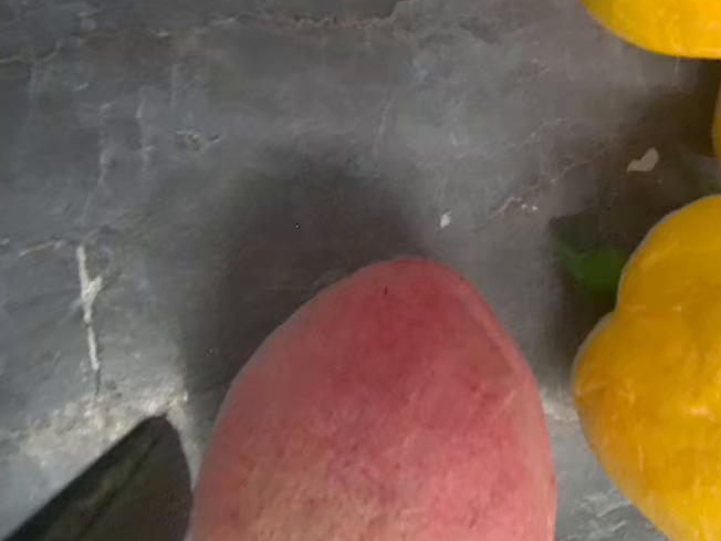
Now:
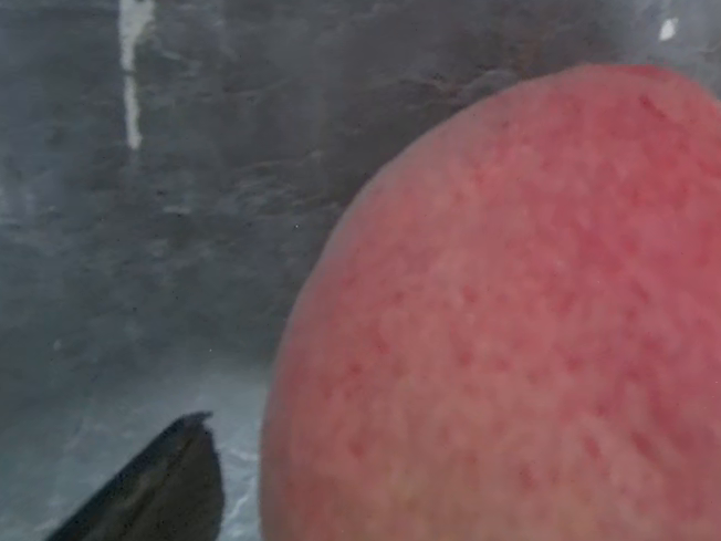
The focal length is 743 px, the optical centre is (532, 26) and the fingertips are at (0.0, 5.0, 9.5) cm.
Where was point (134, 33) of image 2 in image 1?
[91, 299]
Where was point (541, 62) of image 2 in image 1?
[360, 260]
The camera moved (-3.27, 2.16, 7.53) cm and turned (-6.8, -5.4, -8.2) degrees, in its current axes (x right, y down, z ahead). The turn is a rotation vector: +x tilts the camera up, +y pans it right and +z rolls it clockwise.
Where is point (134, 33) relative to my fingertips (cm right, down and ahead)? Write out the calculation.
Match in image 1: (91, 299)
Lens distortion: small, but non-square pixels can throw off triangulation
Estimated depth ~ 9.7 cm
Right of the camera = (x - centre x) * depth / focal length = (134 - 532) * 9.7 / 743 = -5.2 cm
Down from the camera = (y - centre y) * depth / focal length = (33 - 26) * 9.7 / 743 = 0.1 cm
From the fingertips = (right, down, depth) - fingertips = (-5.2, 0.1, 9.7) - (0.0, 5.0, 9.5) = (-5.2, -4.9, 0.2) cm
Would the fingertips close on that exact spot? no
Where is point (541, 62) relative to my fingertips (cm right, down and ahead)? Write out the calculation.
Match in image 1: (360, 260)
Lens distortion: small
Corrected for the turn = (360, 260) rotated by (6.8, 5.4, 8.2) degrees = (412, 142)
Parallax in x = 412 - 541 = -129 px
Pixels from centre = 412 - 532 = -120 px
Depth = (focal length * move right - pixels from centre * move ahead) / parallax = (743 * (-3.27) - (-120) * 7.53) / (-129) = (-2429.61 - (-903.6)) / (-129) = -1526.01 / (-129) = 11.8 cm
Right of the camera = (x - centre x) * depth / focal length = (541 - 532) * 11.8 / 743 = 0.1 cm
Down from the camera = (y - centre y) * depth / focal length = (62 - 26) * 11.8 / 743 = 0.6 cm
From the fingertips = (right, down, depth) - fingertips = (0.1, 0.6, 11.8) - (0.0, 5.0, 9.5) = (0.1, -4.4, 2.3) cm
Would the fingertips close on that exact spot? no
